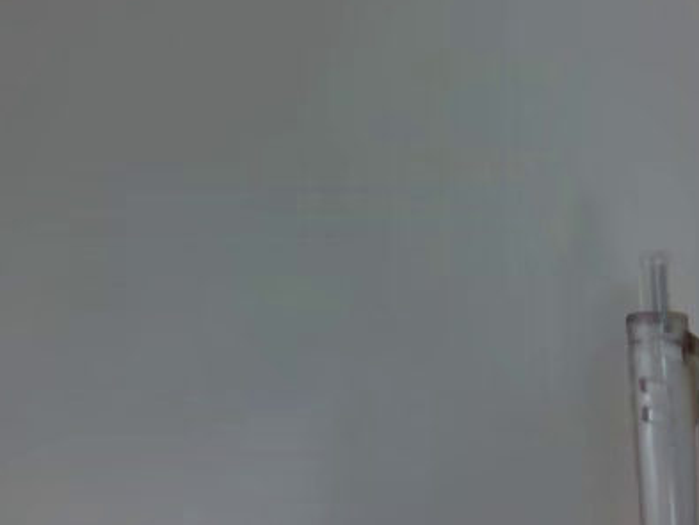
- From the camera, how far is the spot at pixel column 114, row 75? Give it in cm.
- 22.3 cm
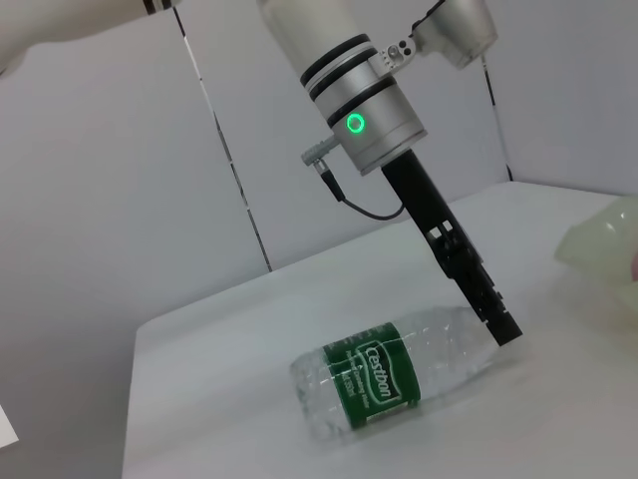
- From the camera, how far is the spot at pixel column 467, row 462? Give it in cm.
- 36.9 cm
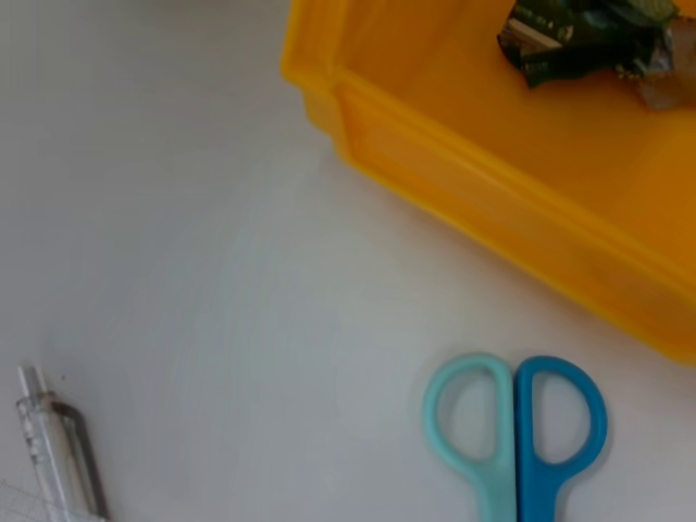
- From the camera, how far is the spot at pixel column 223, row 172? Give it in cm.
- 21.6 cm
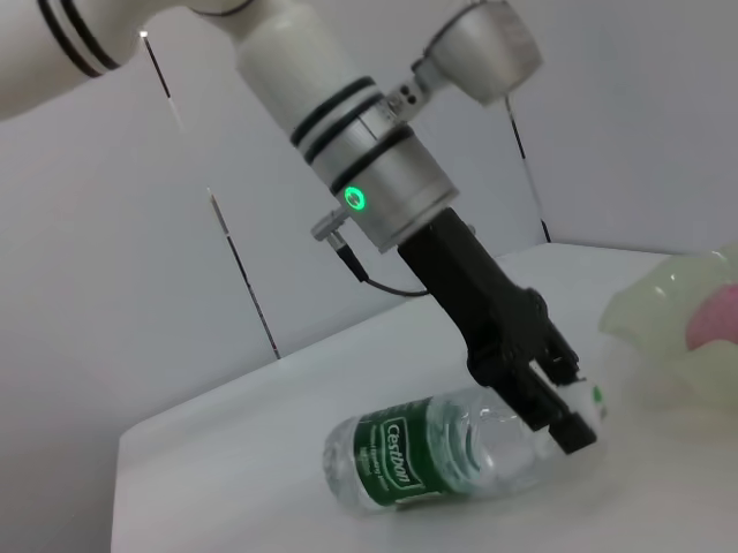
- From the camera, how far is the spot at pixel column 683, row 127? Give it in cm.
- 64.5 cm
